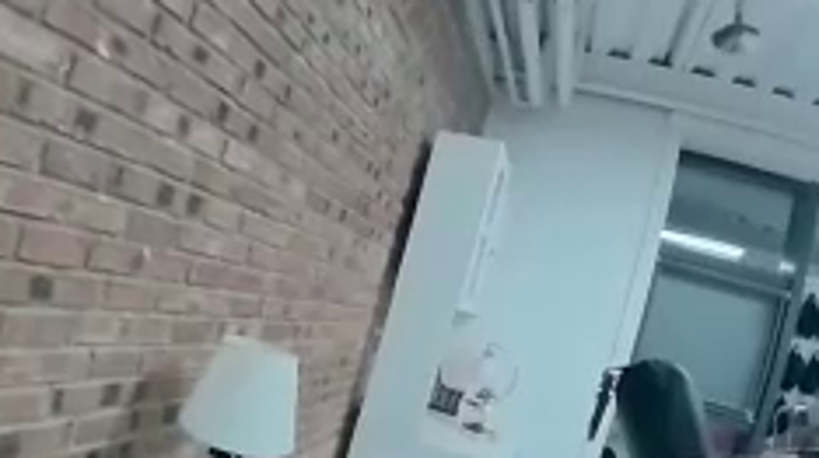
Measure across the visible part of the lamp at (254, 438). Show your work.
Real span ~ 17.1 cm
Edge pixels: (194, 438), (292, 438)
Apparent span = 292 - 194 = 98 px
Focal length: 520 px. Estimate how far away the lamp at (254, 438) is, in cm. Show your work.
Distance from the camera = focal length * real span / apparent span = 520 * 17.1 / 98 = 90.7 cm
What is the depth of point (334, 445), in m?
2.020
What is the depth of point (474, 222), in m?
1.960
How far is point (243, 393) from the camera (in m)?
0.887
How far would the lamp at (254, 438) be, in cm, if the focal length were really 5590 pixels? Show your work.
Distance from the camera = focal length * real span / apparent span = 5590 * 17.1 / 98 = 975.4 cm
